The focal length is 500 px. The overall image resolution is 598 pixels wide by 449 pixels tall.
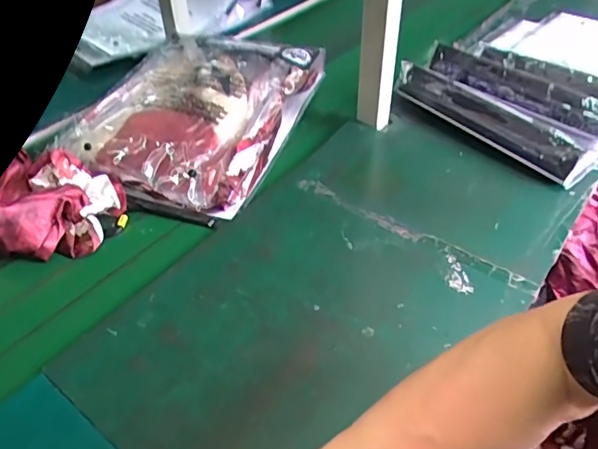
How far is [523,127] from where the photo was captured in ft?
2.261

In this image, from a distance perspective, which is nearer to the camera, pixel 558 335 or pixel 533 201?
pixel 558 335

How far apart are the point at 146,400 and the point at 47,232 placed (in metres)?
0.256

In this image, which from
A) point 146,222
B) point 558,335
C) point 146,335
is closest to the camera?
point 558,335

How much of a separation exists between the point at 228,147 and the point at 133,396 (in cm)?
34.6

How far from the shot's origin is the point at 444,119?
77.0 centimetres

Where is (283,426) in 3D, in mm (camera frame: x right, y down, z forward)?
(-14, 177, 434)

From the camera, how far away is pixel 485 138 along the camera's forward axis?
71.9cm

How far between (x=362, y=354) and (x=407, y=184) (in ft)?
0.906

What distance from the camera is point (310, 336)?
502 millimetres

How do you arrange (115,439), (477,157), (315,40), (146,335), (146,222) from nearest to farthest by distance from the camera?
(115,439), (146,335), (146,222), (477,157), (315,40)

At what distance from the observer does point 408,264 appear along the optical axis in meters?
0.572

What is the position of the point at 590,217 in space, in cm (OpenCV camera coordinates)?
(53.9, -1.2, 91.7)

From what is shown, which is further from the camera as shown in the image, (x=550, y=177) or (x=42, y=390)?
(x=550, y=177)

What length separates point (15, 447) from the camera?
0.431 m

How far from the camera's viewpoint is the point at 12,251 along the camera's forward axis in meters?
0.574

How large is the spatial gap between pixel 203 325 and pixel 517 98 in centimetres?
56.4

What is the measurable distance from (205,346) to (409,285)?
0.230 m

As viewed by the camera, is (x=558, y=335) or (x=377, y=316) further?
(x=377, y=316)

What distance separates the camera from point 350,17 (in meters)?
0.913

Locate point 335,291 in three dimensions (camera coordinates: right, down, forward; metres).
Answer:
(0.040, 0.073, 0.545)

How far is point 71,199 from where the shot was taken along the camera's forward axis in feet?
2.021

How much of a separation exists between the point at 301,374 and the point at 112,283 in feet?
0.851
